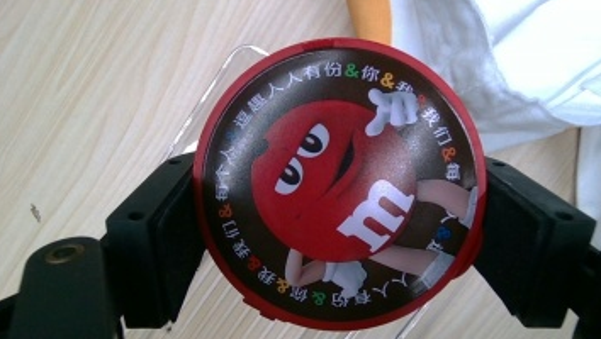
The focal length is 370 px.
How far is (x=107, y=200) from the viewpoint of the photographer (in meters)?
0.29

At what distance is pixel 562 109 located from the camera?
211 mm

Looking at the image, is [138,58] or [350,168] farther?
[138,58]

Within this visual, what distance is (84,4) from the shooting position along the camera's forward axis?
297 millimetres

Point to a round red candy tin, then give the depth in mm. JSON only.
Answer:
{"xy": [338, 180], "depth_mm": 72}

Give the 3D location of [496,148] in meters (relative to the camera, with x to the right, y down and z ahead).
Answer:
(0.128, -0.014, 0.236)

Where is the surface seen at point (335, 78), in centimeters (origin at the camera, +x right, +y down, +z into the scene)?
(0.7, -1.8, 7.3)

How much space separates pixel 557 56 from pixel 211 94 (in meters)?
0.23

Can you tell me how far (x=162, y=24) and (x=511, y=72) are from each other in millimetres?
248

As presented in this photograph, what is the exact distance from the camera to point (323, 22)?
10.43 inches

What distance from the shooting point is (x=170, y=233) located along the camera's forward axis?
0.07 metres

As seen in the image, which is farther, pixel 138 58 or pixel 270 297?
pixel 138 58

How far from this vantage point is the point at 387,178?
72 mm

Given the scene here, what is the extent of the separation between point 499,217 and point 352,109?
1.53 inches

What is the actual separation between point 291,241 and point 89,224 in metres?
0.28

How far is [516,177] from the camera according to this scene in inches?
3.17

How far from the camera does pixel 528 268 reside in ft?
0.22
